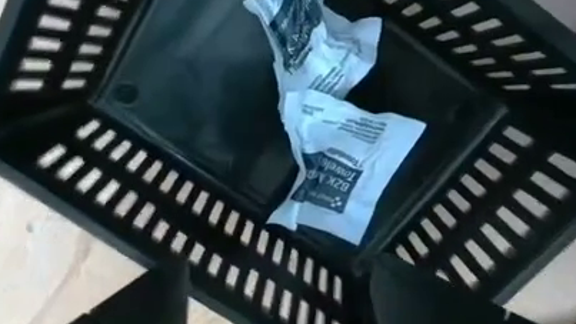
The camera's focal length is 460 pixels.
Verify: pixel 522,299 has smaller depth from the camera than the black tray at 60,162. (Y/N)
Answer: N.
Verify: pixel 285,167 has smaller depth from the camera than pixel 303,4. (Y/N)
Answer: N.
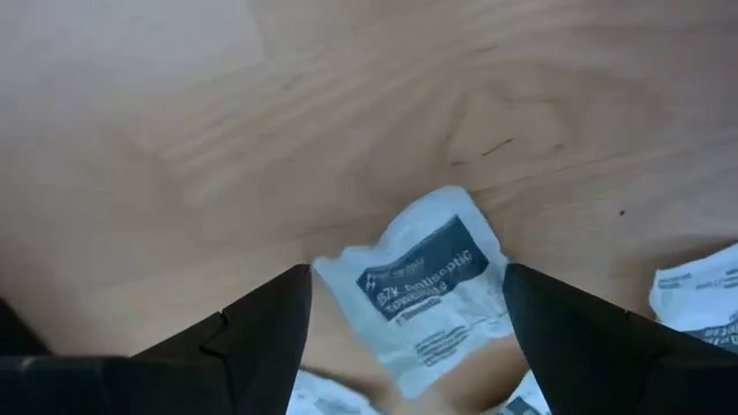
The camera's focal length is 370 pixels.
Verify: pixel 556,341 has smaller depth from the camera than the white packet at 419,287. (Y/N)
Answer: Y.
